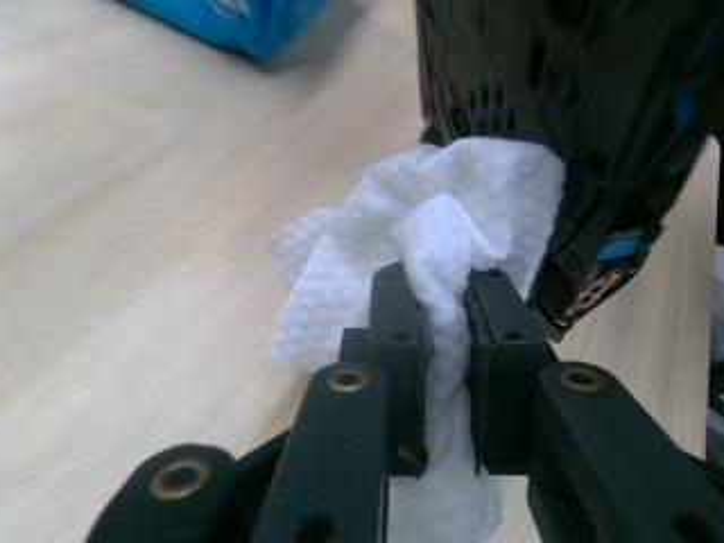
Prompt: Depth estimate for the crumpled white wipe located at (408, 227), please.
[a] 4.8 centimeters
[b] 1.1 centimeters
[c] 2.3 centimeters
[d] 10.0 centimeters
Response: d

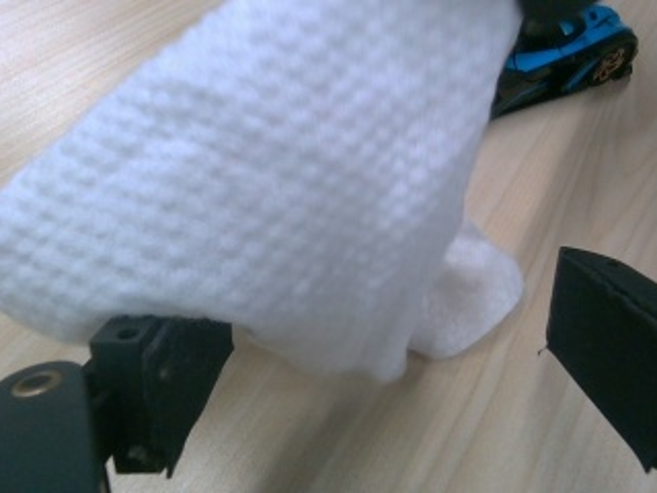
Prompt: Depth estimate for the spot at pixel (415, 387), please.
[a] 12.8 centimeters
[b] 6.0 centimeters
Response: a

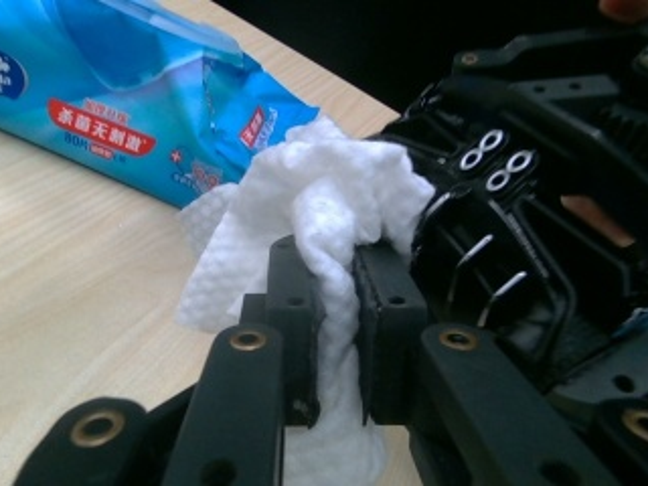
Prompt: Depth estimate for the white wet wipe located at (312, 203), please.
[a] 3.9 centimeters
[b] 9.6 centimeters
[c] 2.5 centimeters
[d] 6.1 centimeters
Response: b

